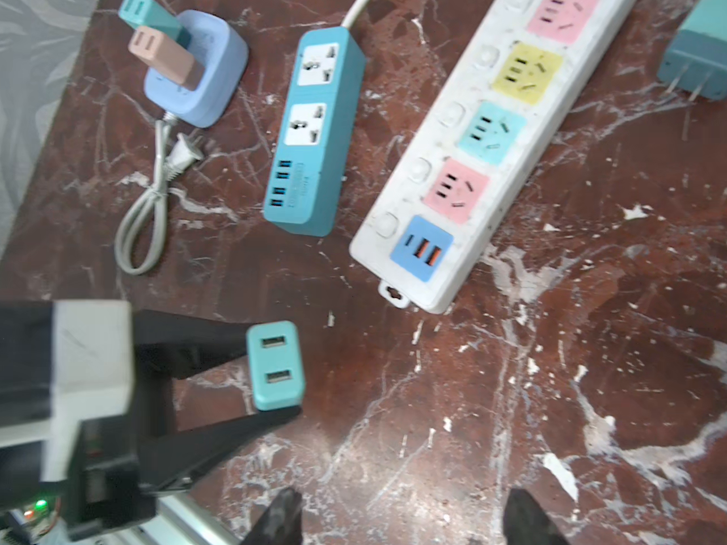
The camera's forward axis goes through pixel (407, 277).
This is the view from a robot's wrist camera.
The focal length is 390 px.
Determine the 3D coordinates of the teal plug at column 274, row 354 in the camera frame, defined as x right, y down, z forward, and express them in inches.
(-2.6, 1.3, 8.1)

